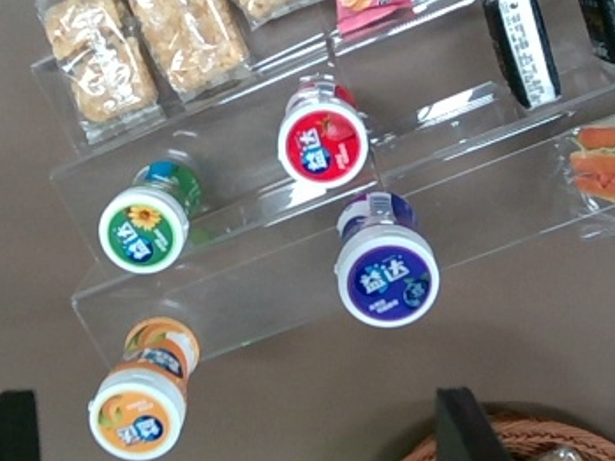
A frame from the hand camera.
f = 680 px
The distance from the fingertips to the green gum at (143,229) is 289 millimeters.
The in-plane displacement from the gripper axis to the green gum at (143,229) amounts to 82 millimeters left and 25 millimeters down.
